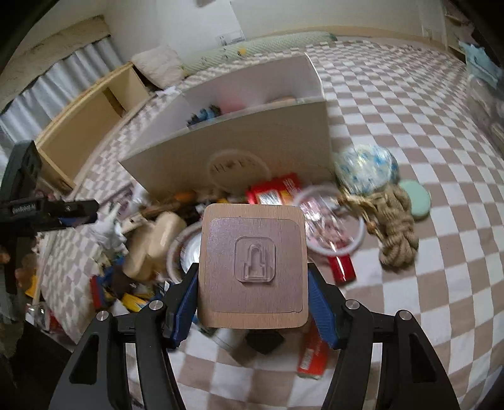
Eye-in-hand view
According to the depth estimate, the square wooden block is 9.9 centimeters from the camera.
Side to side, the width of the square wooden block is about 6.0 centimeters.
